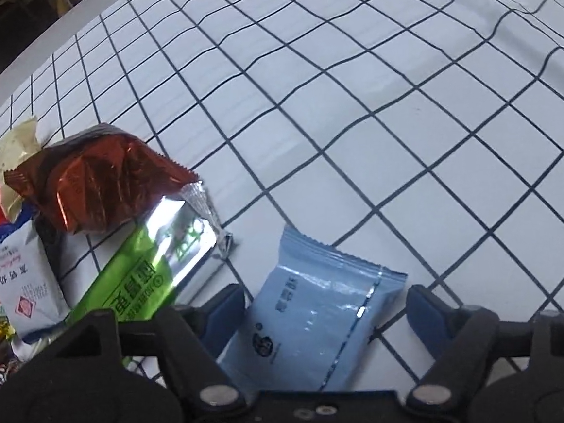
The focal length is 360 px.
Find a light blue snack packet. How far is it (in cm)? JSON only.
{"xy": [304, 333], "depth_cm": 15.0}
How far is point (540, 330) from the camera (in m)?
0.076
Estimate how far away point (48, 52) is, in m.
0.332
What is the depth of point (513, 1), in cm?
24.2
